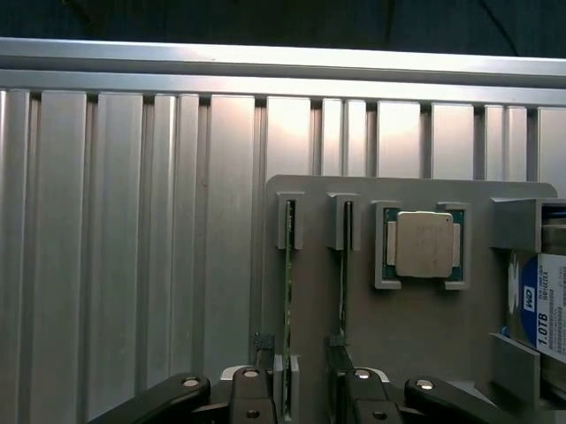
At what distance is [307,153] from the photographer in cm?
24.8

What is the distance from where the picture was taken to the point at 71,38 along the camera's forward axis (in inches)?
43.09

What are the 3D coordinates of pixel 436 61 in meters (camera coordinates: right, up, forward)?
(0.113, 0.114, 0.253)

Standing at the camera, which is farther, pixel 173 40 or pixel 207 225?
pixel 173 40

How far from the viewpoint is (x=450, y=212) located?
0.762ft

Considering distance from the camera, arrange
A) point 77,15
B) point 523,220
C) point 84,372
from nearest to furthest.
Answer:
point 523,220, point 84,372, point 77,15

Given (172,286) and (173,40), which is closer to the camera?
(172,286)

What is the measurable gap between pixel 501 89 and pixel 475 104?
2.3cm

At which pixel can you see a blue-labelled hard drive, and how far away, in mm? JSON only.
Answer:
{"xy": [541, 305], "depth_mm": 206}

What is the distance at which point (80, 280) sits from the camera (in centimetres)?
24.0

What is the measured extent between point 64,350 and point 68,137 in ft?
0.49

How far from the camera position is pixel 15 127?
0.24m

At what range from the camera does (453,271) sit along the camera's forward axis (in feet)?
0.76

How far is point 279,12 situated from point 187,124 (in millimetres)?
1066

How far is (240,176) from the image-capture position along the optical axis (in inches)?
9.68

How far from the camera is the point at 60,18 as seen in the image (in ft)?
3.59

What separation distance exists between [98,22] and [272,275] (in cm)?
122.8

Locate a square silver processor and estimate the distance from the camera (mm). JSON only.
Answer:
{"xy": [424, 245], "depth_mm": 227}

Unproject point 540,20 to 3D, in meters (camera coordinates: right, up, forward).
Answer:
(0.875, 0.663, 1.168)
